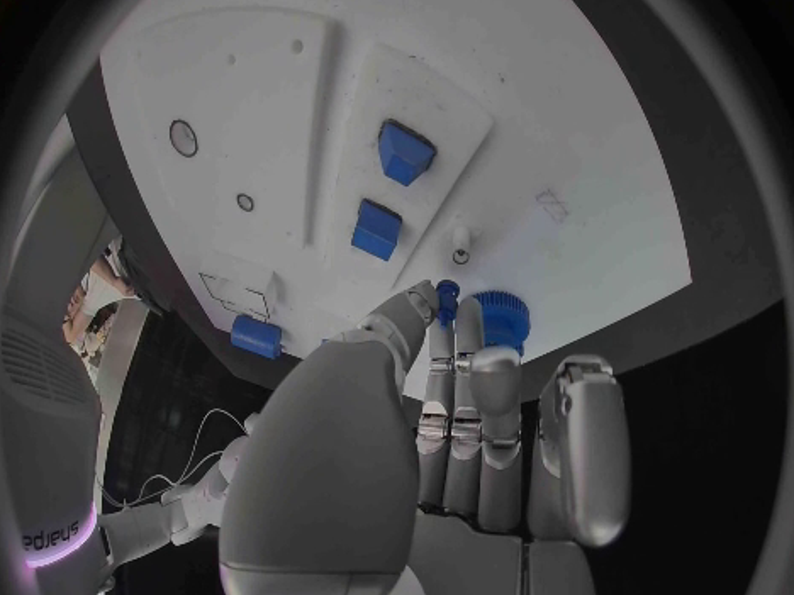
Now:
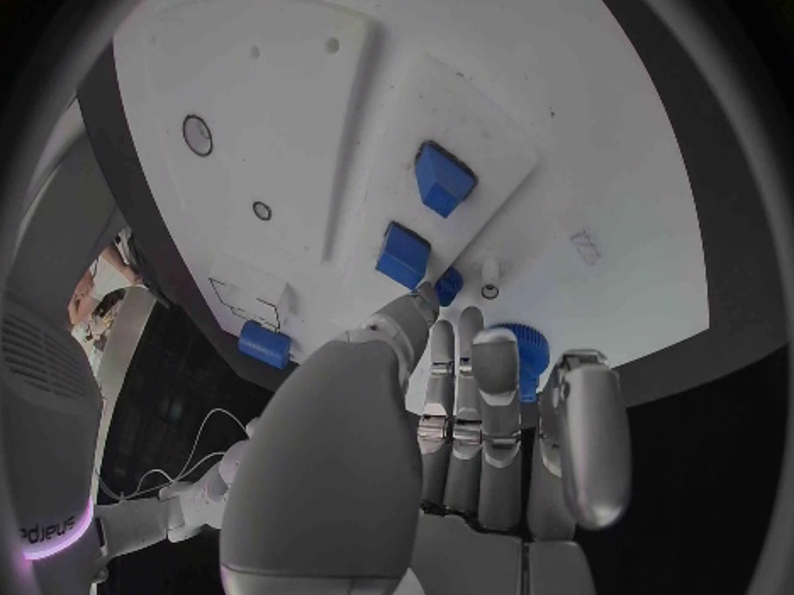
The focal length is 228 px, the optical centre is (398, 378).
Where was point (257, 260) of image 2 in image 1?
[243, 251]
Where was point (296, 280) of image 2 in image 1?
[281, 268]
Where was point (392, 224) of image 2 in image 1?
[364, 201]
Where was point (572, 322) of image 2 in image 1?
[550, 285]
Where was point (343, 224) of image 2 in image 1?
[321, 207]
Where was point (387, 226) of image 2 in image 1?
[360, 203]
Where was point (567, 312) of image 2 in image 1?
[543, 275]
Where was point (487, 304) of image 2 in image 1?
[460, 271]
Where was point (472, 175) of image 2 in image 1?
[431, 145]
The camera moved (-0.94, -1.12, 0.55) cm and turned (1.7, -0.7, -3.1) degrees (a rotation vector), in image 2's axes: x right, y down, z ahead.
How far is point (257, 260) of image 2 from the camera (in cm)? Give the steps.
Match in image 1: (243, 251)
Lens distortion: too large to triangulate
Depth by eye ≈ 15.0 cm
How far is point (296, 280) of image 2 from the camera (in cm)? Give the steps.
Match in image 1: (281, 268)
Lens distortion: too large to triangulate
Depth by eye ≈ 16.3 cm
